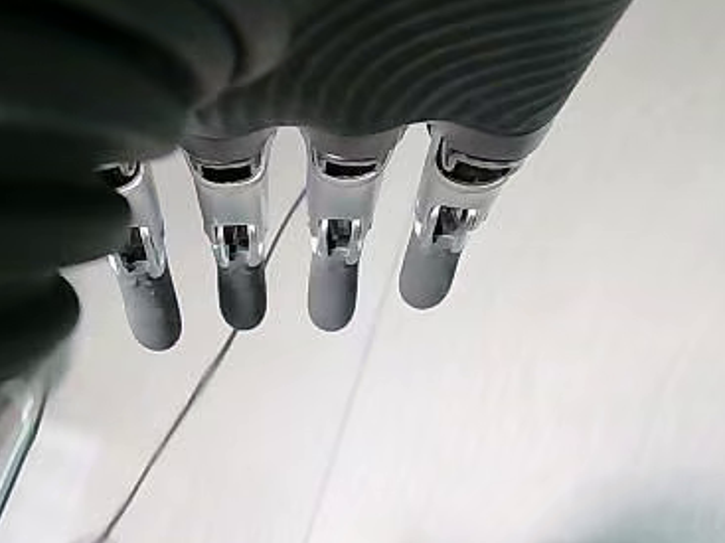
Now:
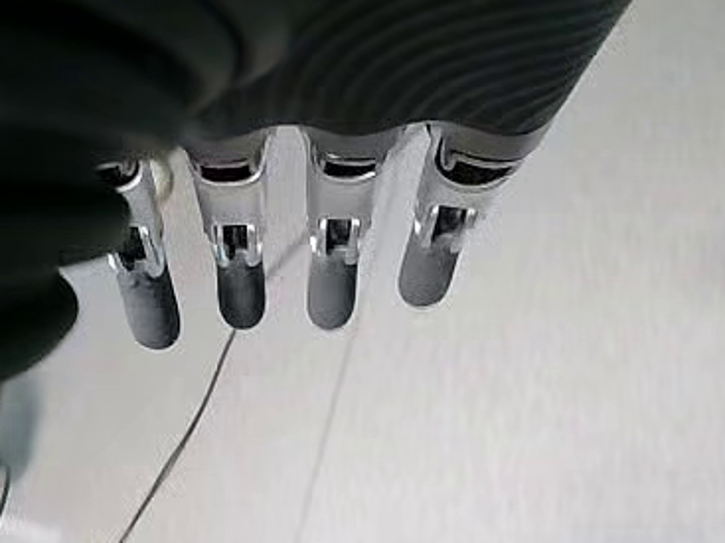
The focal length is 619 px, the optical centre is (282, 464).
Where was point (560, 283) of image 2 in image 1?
[630, 201]
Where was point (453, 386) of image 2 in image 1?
[505, 309]
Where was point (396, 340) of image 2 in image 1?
hidden
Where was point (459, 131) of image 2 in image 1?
on the gripper
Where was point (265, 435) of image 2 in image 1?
[304, 356]
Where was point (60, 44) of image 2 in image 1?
on the gripper
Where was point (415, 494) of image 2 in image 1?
[456, 421]
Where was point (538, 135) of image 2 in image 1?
on the gripper
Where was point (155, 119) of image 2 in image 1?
on the gripper
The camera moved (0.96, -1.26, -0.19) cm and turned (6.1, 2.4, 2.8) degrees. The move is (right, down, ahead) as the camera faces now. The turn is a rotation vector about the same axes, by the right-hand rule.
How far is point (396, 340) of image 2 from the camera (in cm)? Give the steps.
Same point in image 1: hidden, so can't triangulate
Depth ~ 57.7 cm
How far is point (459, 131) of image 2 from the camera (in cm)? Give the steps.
Same point in image 1: it moves with the camera, so can't triangulate
Depth ~ 8.7 cm
